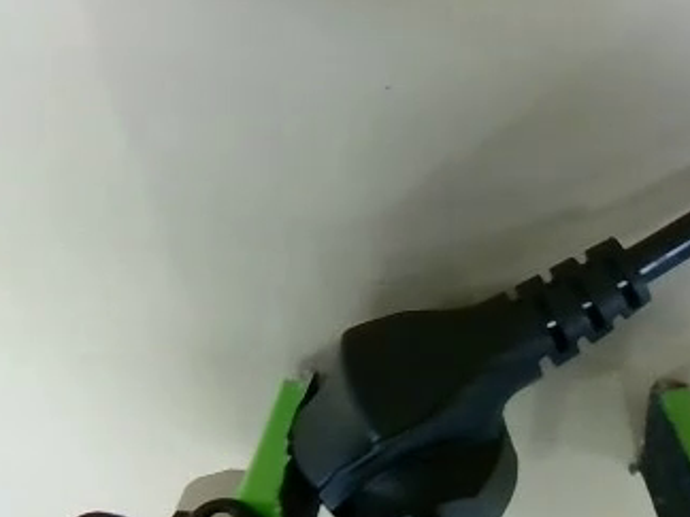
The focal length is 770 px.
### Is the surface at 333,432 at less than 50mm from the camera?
nope

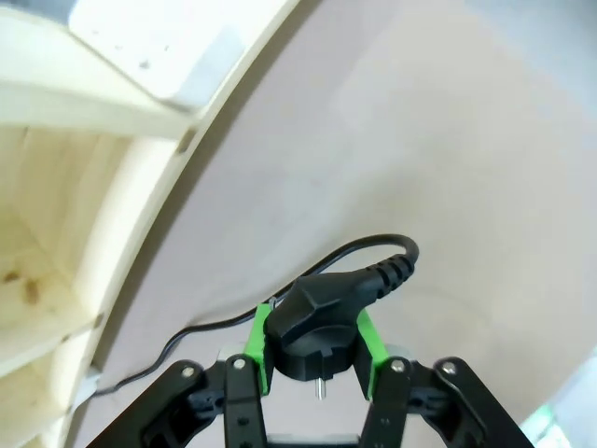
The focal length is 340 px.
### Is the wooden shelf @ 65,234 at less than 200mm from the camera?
nope

